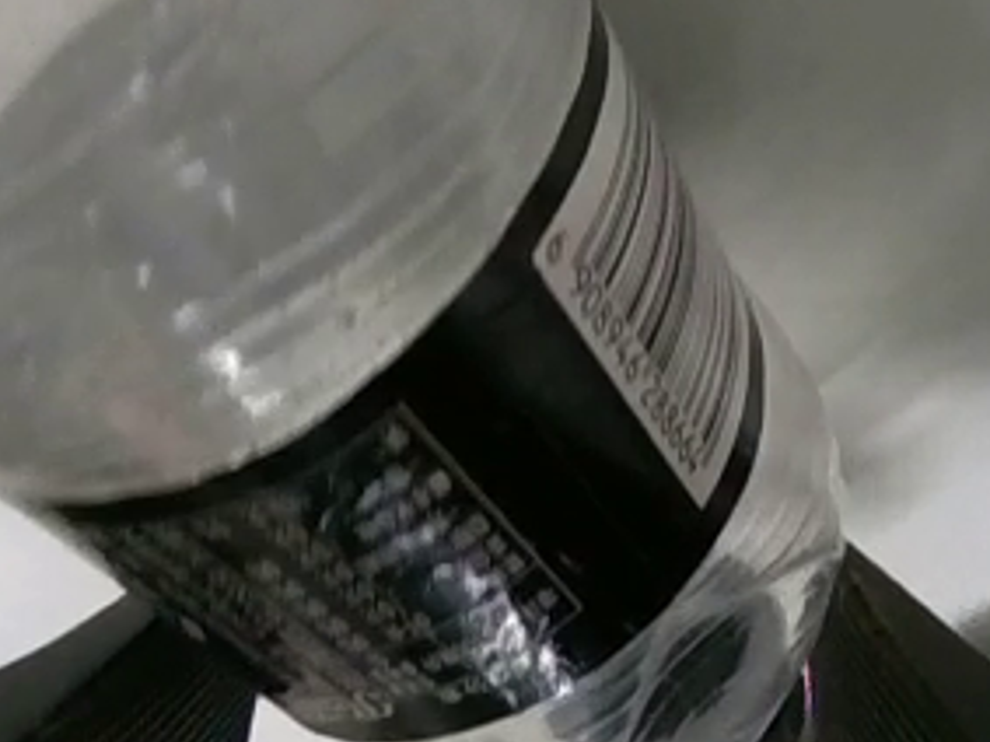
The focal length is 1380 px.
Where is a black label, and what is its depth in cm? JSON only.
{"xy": [505, 505], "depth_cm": 8.6}
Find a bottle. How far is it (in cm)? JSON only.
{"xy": [54, 40], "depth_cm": 7.4}
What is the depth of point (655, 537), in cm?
9.5
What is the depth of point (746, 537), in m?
0.104
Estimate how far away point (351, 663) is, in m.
0.094
